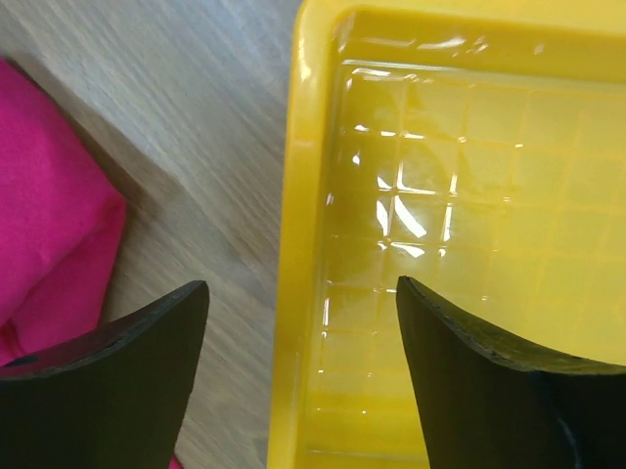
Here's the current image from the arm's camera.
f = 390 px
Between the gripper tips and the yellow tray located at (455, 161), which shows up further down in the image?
In the image, the gripper tips appear further down.
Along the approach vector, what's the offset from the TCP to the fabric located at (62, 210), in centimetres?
Around 2.1 centimetres forward.
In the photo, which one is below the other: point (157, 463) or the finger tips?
Point (157, 463) appears below the finger tips in the photo.
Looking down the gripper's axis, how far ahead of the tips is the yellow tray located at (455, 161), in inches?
Close to 2.5 inches.
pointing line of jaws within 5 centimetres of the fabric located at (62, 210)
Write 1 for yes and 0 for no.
0
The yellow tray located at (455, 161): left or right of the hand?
Hmm, right.
